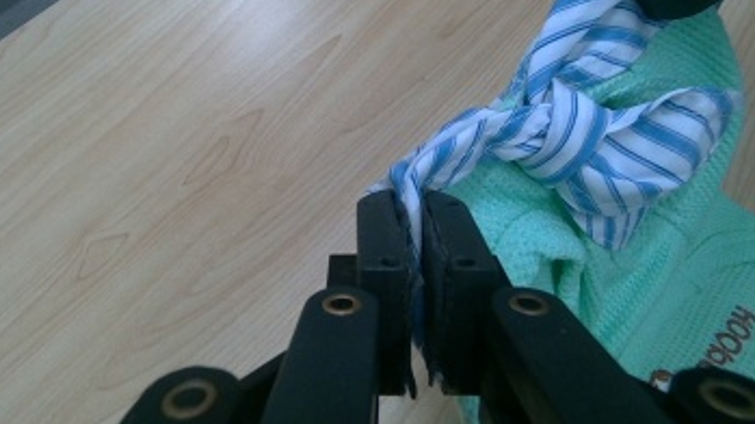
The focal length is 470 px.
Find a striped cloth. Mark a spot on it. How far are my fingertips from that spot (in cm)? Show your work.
Where the fingertips would meet: at (399, 234), depth ~ 11.4 cm
Striped cloth: at (615, 156), depth ~ 10.6 cm
Forward = object depth - fingertip depth = 10.6 - 11.4 = -0.8 cm
Right of the fingertips ~ 4.8 cm
Down from the fingertips ~ -1.8 cm
Distance = sqrt(forward**2 + right**2 + down**2) = sqrt((-0.8)**2 + 4.8**2 + (-1.8)**2) = 5.2 cm
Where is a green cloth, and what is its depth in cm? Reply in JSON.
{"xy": [701, 295], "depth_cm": 19.6}
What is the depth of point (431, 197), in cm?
9.2
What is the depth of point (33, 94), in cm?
28.8
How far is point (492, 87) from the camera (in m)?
0.269
